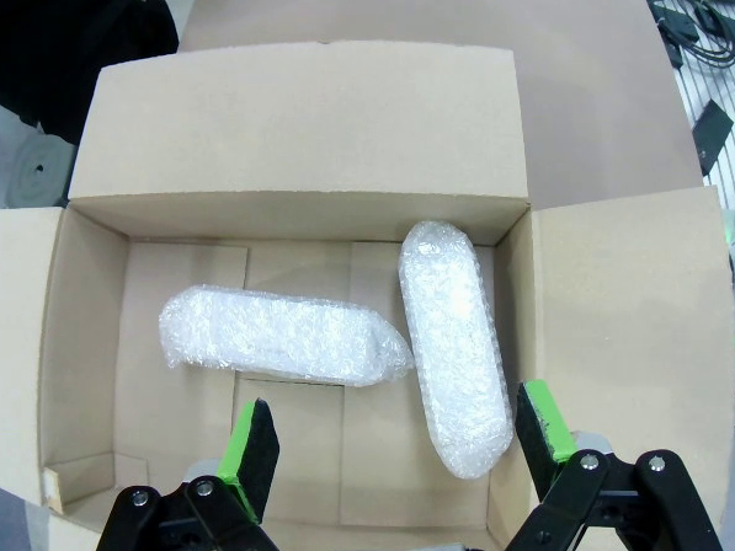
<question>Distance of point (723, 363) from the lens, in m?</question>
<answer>Point (723, 363) sits about 0.195m away.</answer>
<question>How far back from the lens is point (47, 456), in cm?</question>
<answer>Roughly 26.4cm.</answer>
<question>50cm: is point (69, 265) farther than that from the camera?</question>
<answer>No.</answer>
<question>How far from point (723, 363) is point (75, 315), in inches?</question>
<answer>The distance is about 18.1in.</answer>
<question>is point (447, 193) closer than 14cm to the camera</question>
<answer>No.</answer>
